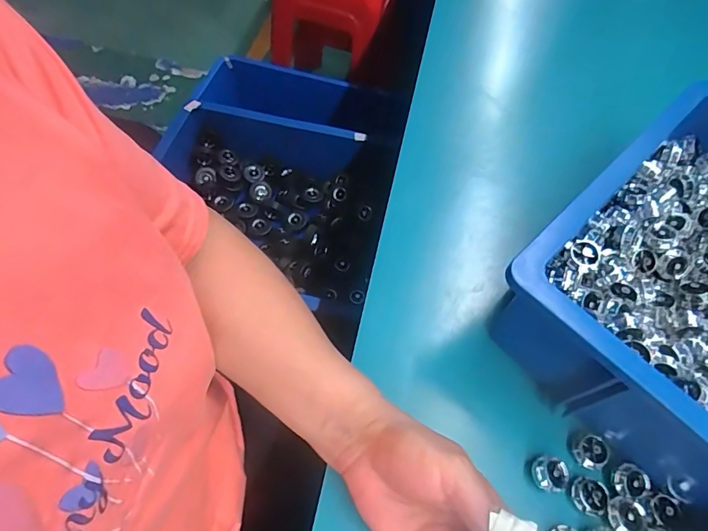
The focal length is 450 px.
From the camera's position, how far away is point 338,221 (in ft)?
2.220

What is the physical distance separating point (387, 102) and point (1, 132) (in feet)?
3.819

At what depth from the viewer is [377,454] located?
28.2 centimetres

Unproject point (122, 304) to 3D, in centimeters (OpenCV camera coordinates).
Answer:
(-11.4, 1.9, 22.2)

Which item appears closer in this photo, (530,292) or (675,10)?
(530,292)

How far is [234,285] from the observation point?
0.326 m

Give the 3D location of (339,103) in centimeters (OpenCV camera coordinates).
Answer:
(-4.2, -46.9, 131.2)

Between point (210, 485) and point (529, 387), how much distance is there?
10.58 inches

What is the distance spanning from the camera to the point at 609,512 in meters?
0.321

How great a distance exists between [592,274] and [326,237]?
40.2 cm

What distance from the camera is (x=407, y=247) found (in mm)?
477

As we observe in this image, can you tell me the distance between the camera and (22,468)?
17.5cm

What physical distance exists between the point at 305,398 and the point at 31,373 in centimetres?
16.3

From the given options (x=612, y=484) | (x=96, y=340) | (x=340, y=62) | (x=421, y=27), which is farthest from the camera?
(x=340, y=62)

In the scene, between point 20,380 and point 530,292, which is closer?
point 20,380

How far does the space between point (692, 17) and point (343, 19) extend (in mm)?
803

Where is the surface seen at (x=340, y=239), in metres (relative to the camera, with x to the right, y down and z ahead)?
(-0.020, -0.038, 0.665)

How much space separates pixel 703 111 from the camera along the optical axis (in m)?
0.420

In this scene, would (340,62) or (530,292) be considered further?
(340,62)

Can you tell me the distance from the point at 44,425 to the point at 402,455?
18.6 cm

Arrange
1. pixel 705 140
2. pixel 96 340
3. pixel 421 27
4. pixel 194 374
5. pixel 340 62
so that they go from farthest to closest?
pixel 340 62
pixel 421 27
pixel 705 140
pixel 194 374
pixel 96 340

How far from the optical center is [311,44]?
167.2cm

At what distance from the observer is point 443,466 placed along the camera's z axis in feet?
0.863
